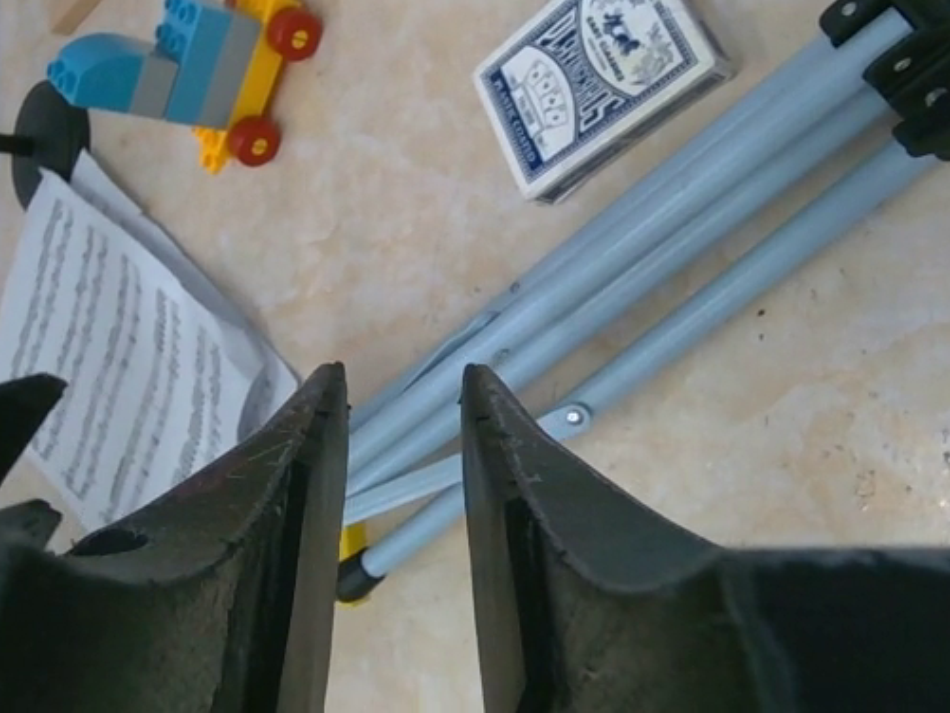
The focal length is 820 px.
- Along the gripper's pointing direction, how far is the fingertip plane from the blue-and-orange toy car @ (194, 78)?
- approximately 26.8 centimeters
- Do we move right or left to line up with the blue-and-orange toy car @ (194, 78)?
- left
